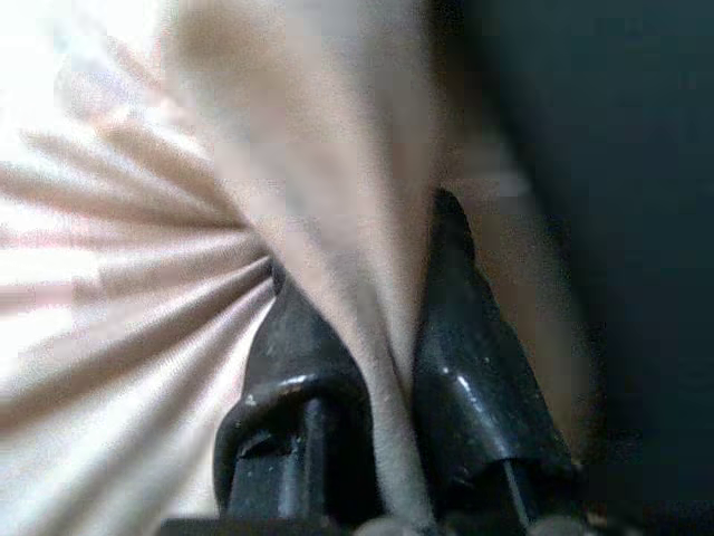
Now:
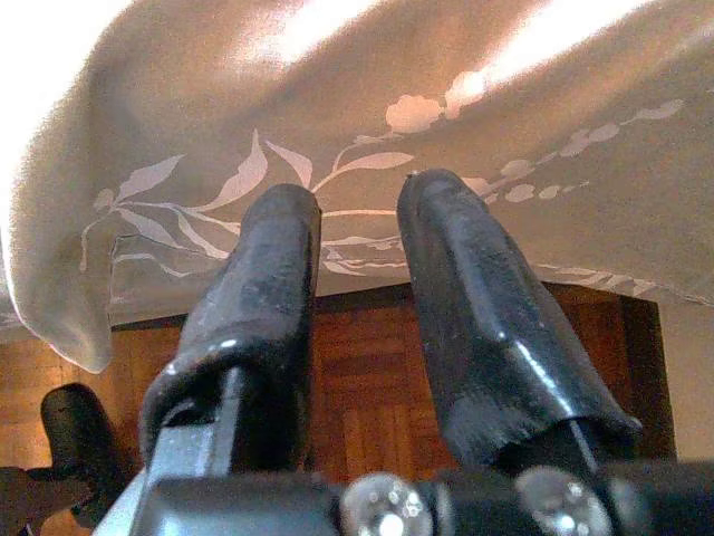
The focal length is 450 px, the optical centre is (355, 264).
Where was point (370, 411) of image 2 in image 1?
out of view
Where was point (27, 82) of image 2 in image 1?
out of view
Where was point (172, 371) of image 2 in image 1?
on the gripper
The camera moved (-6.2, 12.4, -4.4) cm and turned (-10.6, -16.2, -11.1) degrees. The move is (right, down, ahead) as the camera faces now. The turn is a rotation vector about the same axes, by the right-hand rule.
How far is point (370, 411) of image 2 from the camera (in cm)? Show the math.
Match in image 1: out of view, so can't triangulate
Depth: about 91.4 cm
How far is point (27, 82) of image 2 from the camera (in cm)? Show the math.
Match in image 1: out of view, so can't triangulate
Depth: about 11.9 cm
